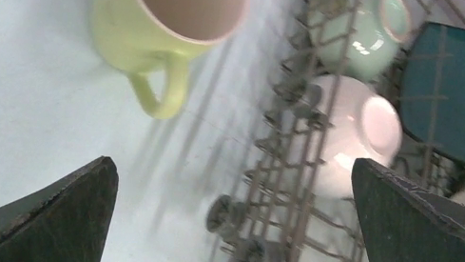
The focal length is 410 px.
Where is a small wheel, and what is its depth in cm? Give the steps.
Location: (227, 210)
Edge pixels: (218, 233), (234, 201)
Span in the image = sqrt((234 - 218)^2 + (233 - 201)^2) = 36 px
Actual span ≈ 2.5 cm
Depth = focal length * actual span / span in the image = 410 * 2.5 / 36 = 28.5 cm
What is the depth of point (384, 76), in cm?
49.8
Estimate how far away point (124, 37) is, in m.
0.242
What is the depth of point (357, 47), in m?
0.400
